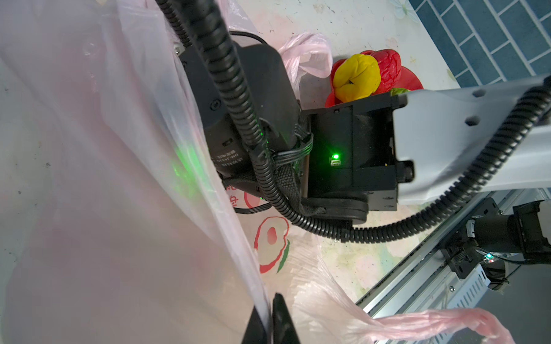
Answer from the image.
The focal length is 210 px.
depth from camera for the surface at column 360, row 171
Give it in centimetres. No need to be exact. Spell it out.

twelve centimetres

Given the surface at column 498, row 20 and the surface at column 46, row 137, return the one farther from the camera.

the surface at column 498, row 20

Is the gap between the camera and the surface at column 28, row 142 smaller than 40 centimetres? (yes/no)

yes

